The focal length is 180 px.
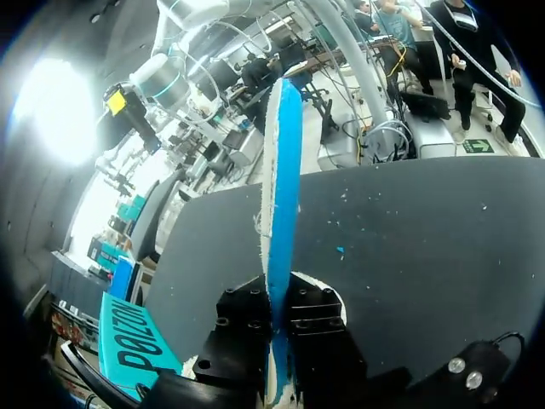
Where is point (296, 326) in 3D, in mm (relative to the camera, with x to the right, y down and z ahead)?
(7, 52, 68)

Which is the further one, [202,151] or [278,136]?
[202,151]

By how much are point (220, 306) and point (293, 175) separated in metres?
0.072

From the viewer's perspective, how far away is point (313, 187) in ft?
0.808

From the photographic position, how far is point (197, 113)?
65.30 inches

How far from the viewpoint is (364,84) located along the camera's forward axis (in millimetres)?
631

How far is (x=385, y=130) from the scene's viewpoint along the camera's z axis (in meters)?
0.758

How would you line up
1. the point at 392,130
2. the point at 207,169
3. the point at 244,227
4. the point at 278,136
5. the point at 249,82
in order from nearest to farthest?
the point at 278,136, the point at 244,227, the point at 392,130, the point at 249,82, the point at 207,169

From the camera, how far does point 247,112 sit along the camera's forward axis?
1877mm

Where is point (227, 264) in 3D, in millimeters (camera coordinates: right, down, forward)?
(-84, 84, 268)

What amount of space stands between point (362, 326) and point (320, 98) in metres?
1.449

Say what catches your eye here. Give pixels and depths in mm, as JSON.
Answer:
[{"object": "insole", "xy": [281, 170], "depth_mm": 72}]

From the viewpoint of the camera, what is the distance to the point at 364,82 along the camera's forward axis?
61.5cm

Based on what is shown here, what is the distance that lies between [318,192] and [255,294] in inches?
6.90

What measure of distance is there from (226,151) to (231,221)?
1.947m

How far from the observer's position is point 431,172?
147mm

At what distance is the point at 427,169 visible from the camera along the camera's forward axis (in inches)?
5.97

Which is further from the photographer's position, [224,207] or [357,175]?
[224,207]
